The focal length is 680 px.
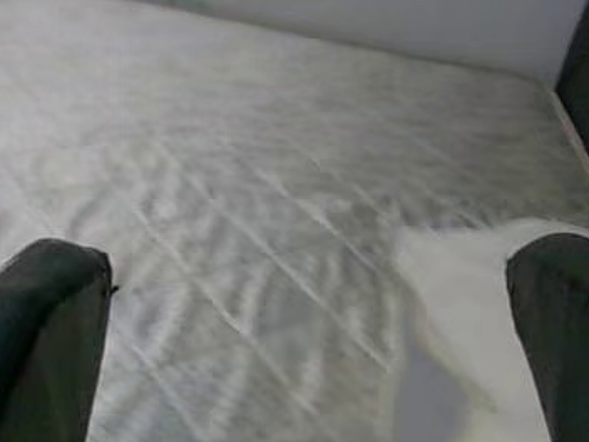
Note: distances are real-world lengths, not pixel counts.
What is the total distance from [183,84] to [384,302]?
0.517m

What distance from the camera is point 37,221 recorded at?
0.686 m

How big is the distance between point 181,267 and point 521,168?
533 mm

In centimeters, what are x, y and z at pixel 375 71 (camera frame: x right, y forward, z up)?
(14.1, 118.8, 26.1)

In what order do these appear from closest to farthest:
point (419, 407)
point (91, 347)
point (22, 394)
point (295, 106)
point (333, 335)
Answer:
point (22, 394) → point (91, 347) → point (419, 407) → point (333, 335) → point (295, 106)

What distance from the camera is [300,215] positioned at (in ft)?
2.556

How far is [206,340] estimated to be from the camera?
0.590 meters

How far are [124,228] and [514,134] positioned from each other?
2.088ft

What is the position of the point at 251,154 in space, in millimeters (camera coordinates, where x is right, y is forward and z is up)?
(-55, 874, 85)

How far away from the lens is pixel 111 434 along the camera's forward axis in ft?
1.624

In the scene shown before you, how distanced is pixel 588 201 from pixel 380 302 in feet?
1.312

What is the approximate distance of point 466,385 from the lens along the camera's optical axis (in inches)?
16.73

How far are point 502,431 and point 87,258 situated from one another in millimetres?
349

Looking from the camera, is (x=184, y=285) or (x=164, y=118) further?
(x=164, y=118)

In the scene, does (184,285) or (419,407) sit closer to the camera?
(419,407)

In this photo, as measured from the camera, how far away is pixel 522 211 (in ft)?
2.845

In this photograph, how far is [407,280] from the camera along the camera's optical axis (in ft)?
1.850

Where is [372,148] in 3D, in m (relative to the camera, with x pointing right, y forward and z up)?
(0.107, 0.945, 0.101)

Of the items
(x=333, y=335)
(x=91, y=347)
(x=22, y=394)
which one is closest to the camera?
(x=22, y=394)

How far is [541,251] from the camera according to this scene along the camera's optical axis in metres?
0.100

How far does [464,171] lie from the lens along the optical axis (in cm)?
92.7

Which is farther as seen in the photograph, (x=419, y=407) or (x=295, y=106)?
(x=295, y=106)

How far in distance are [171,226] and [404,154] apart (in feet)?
1.218
